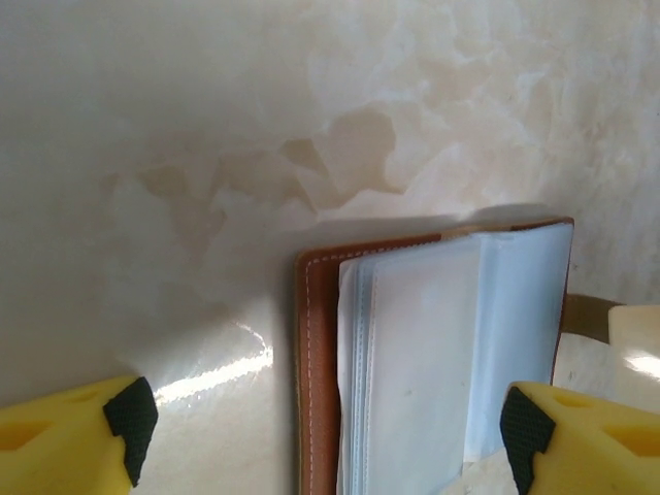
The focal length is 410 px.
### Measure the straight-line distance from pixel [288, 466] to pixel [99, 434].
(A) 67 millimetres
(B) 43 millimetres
A

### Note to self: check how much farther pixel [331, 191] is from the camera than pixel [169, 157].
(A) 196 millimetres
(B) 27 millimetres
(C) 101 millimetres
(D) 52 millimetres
B

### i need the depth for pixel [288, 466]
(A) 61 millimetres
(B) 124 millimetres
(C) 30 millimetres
B

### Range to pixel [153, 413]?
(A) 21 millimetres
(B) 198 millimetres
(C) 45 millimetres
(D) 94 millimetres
D

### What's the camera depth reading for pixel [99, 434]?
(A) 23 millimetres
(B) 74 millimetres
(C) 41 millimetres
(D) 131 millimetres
B

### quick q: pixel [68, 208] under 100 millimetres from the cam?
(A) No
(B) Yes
B

